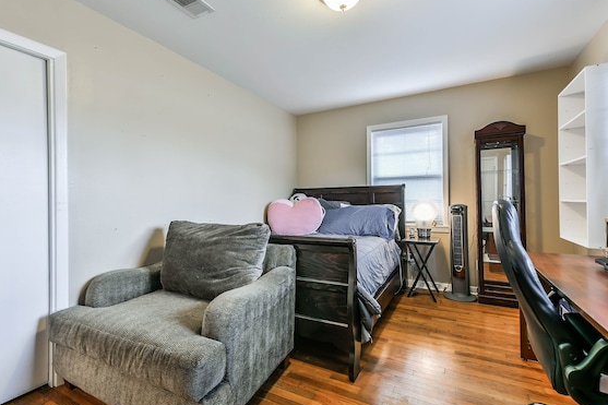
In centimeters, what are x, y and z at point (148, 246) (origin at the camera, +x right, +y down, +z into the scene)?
(-123, 35, 220)

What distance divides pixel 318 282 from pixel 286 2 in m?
1.87

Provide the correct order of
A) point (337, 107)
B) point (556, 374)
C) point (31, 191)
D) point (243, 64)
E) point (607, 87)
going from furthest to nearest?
point (337, 107) > point (243, 64) > point (607, 87) > point (31, 191) > point (556, 374)

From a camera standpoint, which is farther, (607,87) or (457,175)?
(457,175)

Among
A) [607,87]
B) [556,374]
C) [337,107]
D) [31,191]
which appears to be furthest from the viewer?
[337,107]

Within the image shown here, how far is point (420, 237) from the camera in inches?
131

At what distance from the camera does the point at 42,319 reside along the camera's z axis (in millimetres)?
1658

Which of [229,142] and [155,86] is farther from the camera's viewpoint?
[229,142]

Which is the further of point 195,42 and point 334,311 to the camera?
point 195,42

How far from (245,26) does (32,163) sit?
165 cm

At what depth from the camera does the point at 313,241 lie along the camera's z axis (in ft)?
6.43

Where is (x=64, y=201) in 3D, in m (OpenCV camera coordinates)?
(-1.49, -0.01, 1.71)

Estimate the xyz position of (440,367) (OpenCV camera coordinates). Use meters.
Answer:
(0.90, 1.09, 1.92)

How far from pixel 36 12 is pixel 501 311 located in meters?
4.33

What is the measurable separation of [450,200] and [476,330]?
1502 mm

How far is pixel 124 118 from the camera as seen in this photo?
2.03 m

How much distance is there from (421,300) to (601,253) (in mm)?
1514

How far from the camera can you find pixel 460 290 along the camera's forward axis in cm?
325

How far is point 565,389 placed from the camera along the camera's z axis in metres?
1.05

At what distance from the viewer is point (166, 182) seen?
2.34 m

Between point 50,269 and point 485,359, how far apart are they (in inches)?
114

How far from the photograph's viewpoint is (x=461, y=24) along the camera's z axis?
6.91 ft

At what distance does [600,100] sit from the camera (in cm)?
193
